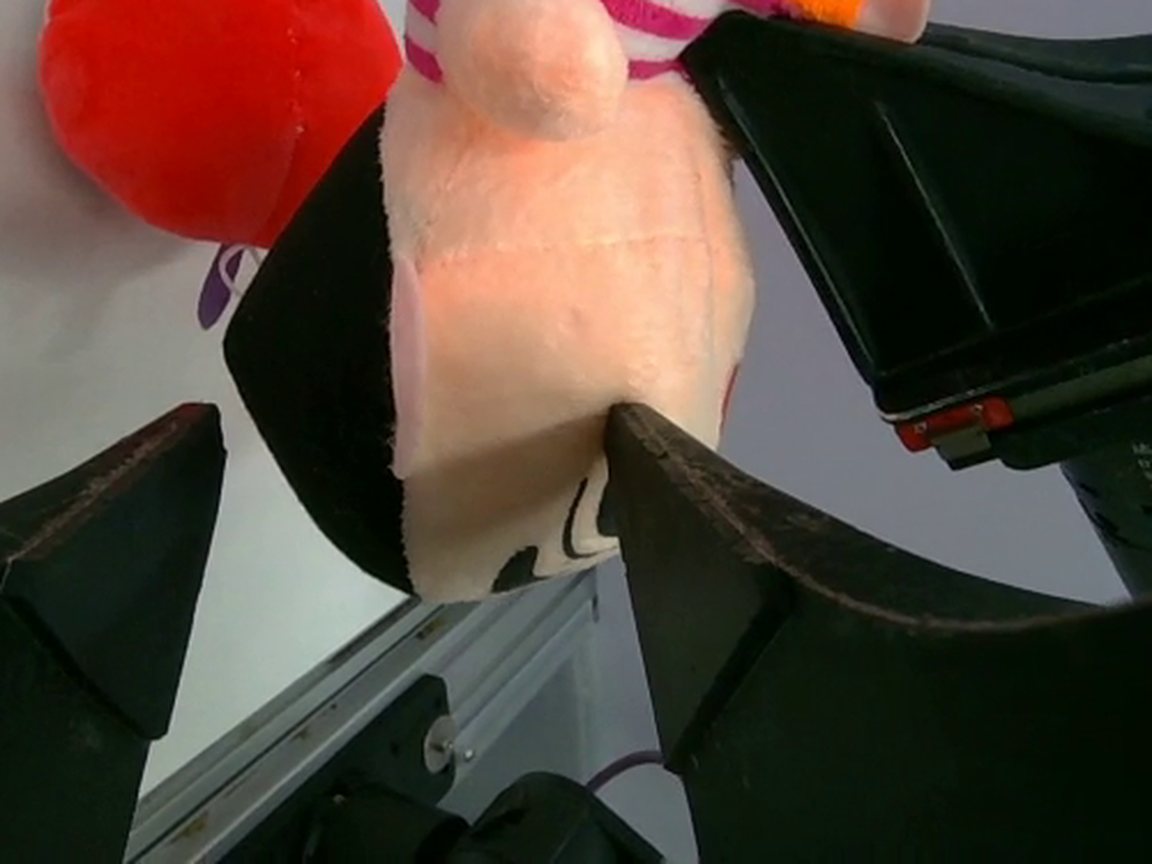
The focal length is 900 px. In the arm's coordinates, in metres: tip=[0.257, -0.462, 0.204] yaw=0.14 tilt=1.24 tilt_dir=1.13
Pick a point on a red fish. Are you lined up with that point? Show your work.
Red fish: at (220, 44)
Spot straight below the gripper: (413, 422)
Error right in the image ≈ 0.051 m (measured in the arm's xy plane; from this camera angle, the point appears left of the landing spot)
Error up in the image ≈ 0.095 m
Image right, in the arm's axes = (cos(yaw), sin(yaw)) = (cos(0.14), sin(0.14)) = (0.990, 0.140)
Image up, in the arm's axes = (-sin(yaw), cos(yaw)) = (-0.140, 0.990)
Move = error right × image right + error up × image up = 0.051 × (0.990, 0.140) + 0.095 × (-0.140, 0.990) = (0.037, 0.101) m
Target = tip + move = (0.257, -0.462) + (0.037, 0.101) = (0.294, -0.361) m
Length of the move = √(0.037² + 0.101²) = 0.108 m
Lined up (within 0.02 m)? 0.108 ≥ 0.02, so no
